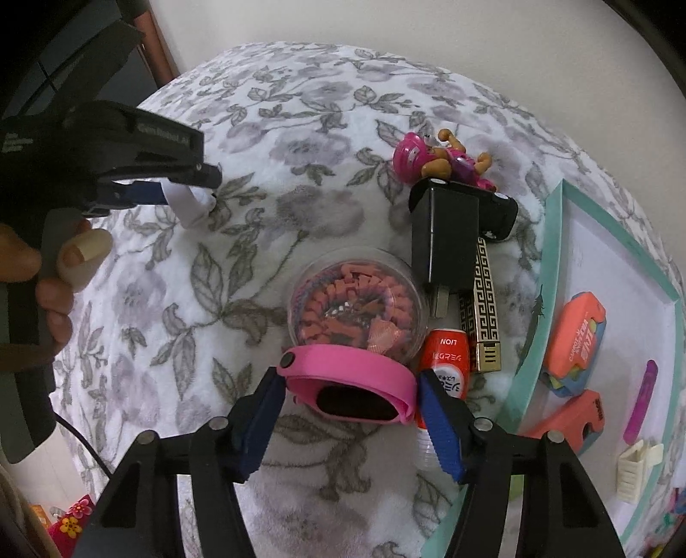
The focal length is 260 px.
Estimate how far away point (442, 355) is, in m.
0.12
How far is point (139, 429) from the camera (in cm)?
13.0
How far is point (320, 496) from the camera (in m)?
0.12
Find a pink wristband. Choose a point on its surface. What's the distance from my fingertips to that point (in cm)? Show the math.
Where the fingertips would meet: pixel (350, 375), depth ≈ 12.9 cm
Pink wristband: pixel (358, 382), depth ≈ 9.6 cm
Ahead = object depth - fingertip depth = 9.6 - 12.9 = -3.3 cm
Right of the fingertips ≈ 0.3 cm
Down from the fingertips ≈ -0.7 cm
Total distance = √(ahead² + right² + down²) = √((-3.3)² + 0.3² + (-0.7)²) = 3.4 cm
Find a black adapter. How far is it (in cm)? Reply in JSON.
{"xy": [446, 216], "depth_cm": 12.0}
